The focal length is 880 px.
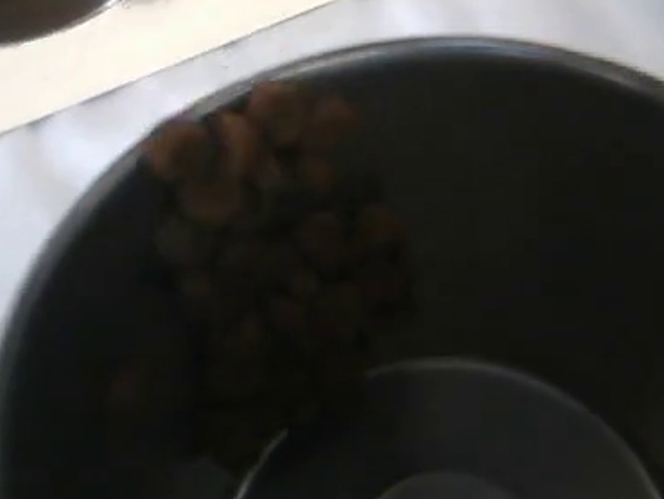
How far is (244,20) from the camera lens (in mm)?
591

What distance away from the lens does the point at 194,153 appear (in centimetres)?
10.6

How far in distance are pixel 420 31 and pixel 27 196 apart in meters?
0.291

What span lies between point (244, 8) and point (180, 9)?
0.189ft

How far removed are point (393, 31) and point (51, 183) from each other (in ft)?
0.848

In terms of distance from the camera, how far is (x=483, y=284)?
128 millimetres

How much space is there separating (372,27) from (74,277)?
56.5 cm

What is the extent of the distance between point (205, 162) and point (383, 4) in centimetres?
56.7

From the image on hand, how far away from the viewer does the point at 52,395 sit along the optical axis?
0.095 meters

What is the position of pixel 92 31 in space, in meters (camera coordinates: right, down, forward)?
(-0.132, -0.121, 0.498)

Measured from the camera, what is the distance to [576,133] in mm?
111

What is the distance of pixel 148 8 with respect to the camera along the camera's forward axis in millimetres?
506

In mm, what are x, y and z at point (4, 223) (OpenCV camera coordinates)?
(-187, -17, 537)

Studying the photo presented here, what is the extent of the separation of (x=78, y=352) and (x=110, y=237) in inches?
0.49

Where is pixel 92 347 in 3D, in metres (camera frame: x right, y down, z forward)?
(-0.025, 0.010, 0.099)

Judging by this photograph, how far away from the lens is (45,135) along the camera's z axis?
0.560m

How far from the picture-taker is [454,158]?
4.64 inches

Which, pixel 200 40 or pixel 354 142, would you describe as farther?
pixel 200 40

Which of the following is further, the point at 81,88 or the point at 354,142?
the point at 81,88

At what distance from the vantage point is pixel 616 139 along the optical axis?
109mm

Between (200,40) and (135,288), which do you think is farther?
(200,40)
